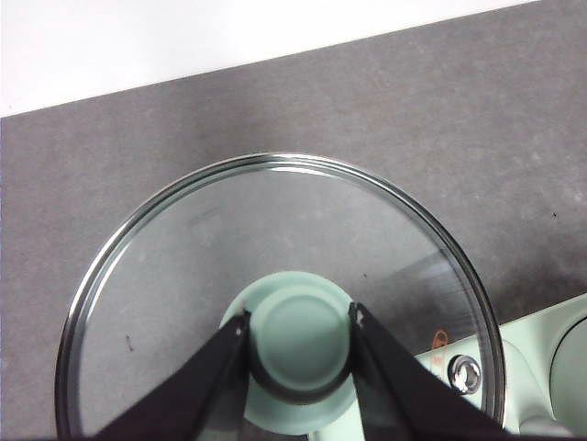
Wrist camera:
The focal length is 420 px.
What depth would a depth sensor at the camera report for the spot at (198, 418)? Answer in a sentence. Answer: Seen from the camera, the spot at (198, 418) lies at a depth of 75mm.
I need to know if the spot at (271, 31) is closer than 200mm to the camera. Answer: no
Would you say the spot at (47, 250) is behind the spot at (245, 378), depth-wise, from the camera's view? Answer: yes
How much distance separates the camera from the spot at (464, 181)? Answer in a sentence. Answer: The camera sees the spot at (464, 181) at a depth of 466mm.
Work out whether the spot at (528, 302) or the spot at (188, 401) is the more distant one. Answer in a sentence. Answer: For the spot at (528, 302) versus the spot at (188, 401), the deeper object is the spot at (528, 302).
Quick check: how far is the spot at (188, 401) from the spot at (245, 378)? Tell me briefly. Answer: Straight-line distance, the spot at (188, 401) to the spot at (245, 378): 34mm.
